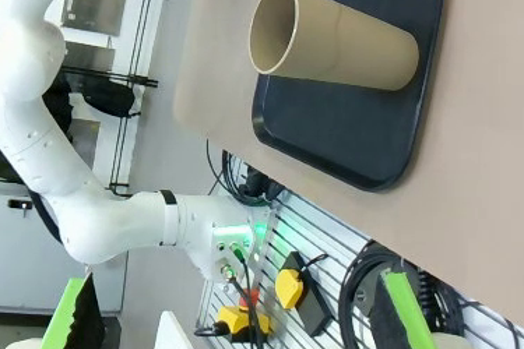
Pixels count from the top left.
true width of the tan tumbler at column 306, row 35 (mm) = 73
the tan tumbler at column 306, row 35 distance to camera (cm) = 41.4
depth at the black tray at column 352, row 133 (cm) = 57.3
